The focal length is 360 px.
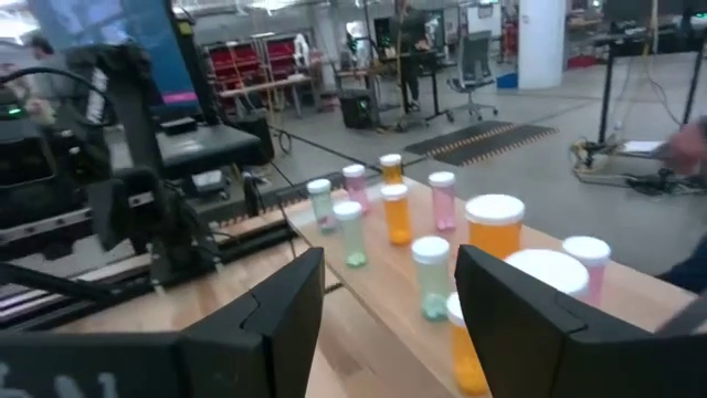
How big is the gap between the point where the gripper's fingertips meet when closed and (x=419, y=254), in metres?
0.155

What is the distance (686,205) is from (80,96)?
9.891 ft

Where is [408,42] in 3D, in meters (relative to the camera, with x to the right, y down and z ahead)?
(0.648, -2.044, 4.612)

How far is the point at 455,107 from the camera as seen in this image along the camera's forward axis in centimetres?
509.5

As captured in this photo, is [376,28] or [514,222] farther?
[376,28]

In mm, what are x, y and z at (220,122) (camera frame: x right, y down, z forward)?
(-555, -314, 1431)

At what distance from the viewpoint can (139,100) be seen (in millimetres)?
593

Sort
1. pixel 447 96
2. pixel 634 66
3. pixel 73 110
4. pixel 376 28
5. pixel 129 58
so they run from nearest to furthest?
1. pixel 73 110
2. pixel 129 58
3. pixel 634 66
4. pixel 376 28
5. pixel 447 96

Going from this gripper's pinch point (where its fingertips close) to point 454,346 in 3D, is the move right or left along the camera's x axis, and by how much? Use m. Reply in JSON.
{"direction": "right", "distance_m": 0.048}

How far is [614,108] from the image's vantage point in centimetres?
359.0

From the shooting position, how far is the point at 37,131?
0.992ft

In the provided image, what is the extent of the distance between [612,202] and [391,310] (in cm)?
267.1

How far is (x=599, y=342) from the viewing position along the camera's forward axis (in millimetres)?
55

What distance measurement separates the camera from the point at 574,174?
284.7 cm

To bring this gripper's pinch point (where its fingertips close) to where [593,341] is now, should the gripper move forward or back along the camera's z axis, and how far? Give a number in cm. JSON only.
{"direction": "back", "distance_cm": 5.4}

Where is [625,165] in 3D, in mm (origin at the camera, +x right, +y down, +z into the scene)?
(2104, -275, 2776)

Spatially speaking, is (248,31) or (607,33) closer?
(607,33)

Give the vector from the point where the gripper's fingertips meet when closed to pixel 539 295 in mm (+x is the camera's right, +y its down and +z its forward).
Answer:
(26, 1, -37)

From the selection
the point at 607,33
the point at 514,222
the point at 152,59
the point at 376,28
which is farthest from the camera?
the point at 376,28

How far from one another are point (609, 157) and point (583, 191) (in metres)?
0.627

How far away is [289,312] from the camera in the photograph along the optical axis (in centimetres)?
7.0

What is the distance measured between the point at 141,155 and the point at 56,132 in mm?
306

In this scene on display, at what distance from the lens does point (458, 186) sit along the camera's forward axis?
2.967 m

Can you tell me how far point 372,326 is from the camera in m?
0.487

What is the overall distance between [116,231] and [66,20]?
3.466 ft

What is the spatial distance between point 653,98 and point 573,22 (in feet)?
7.434

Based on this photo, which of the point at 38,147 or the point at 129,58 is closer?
the point at 38,147
